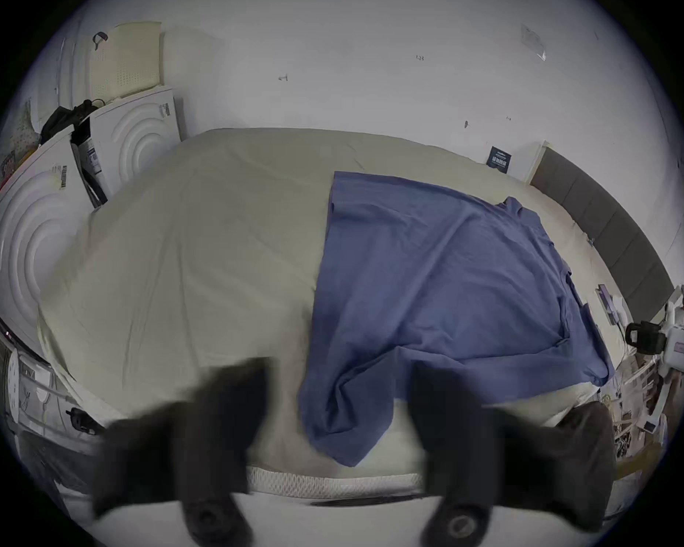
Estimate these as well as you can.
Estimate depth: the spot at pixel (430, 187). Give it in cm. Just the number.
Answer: 42.0
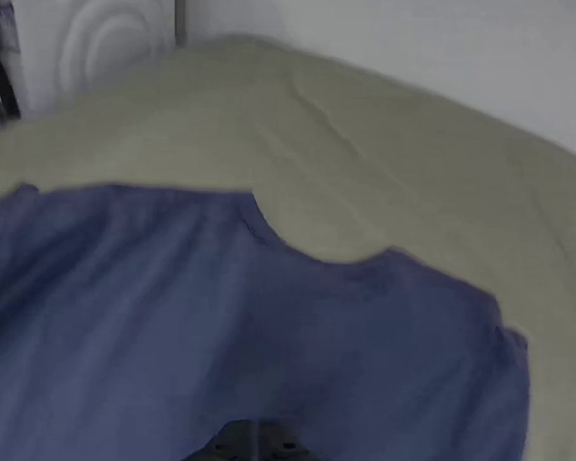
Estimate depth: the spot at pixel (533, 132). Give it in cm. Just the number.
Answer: 86.7
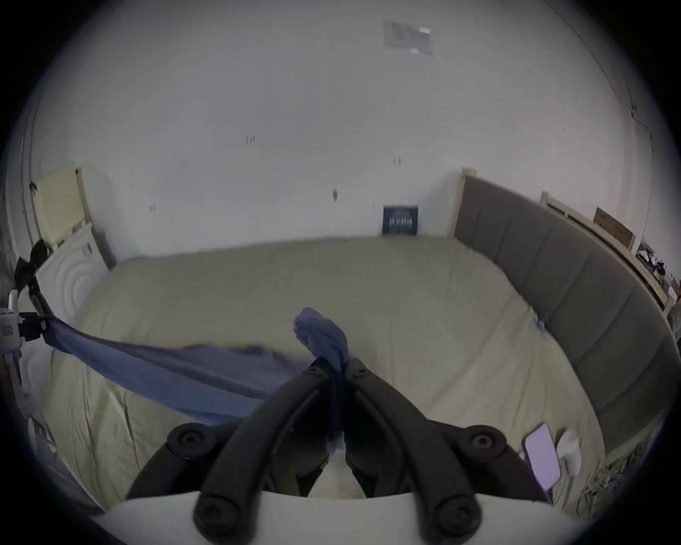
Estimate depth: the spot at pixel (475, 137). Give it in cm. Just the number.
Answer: 67.7
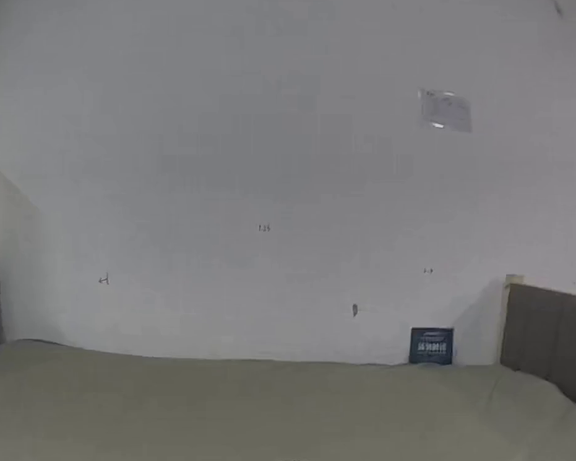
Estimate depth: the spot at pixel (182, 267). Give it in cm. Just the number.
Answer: 125.1
